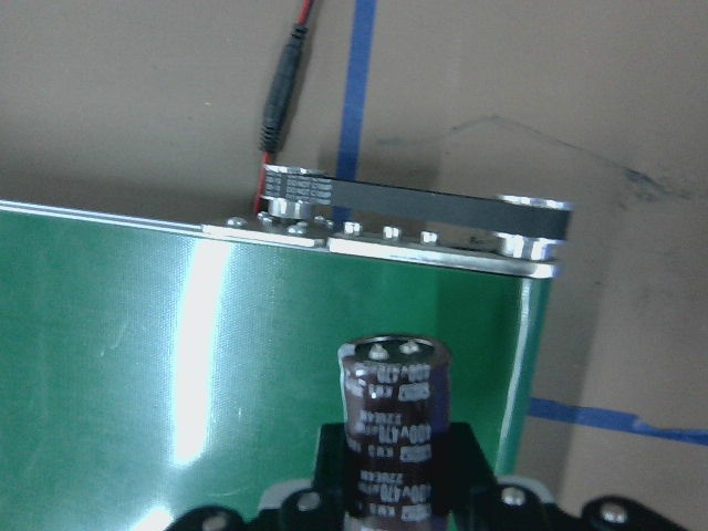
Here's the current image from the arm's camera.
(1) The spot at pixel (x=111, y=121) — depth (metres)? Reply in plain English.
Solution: The spot at pixel (x=111, y=121) is at a depth of 0.266 m.
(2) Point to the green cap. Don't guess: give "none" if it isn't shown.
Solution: none
